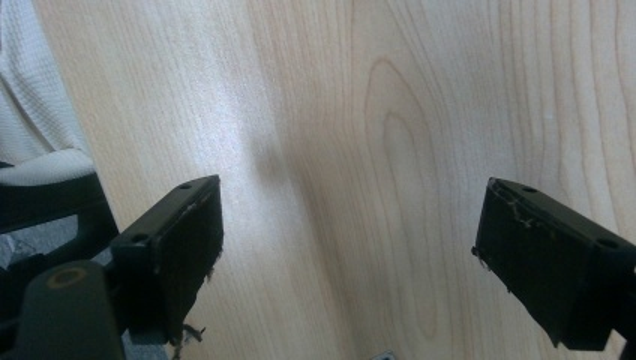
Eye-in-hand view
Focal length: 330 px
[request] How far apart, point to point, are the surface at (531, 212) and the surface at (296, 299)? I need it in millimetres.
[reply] 104 mm
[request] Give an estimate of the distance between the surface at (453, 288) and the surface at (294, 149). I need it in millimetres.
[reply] 94 mm
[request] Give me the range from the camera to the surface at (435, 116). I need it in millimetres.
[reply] 132 mm
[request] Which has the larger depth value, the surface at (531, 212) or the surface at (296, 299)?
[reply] the surface at (296, 299)
